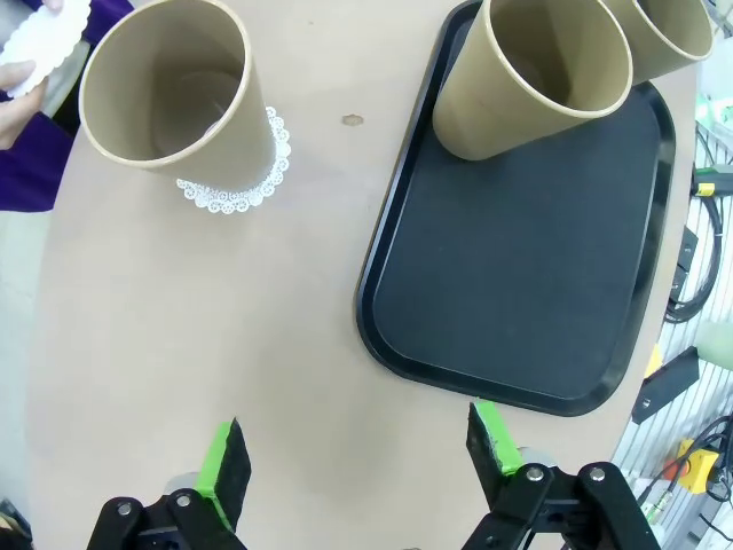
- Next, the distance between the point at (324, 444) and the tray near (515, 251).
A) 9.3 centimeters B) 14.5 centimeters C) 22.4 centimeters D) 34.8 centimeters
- C)
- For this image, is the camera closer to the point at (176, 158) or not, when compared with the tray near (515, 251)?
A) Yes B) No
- A)
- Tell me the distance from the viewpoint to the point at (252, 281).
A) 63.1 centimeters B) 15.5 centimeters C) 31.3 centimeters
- C)
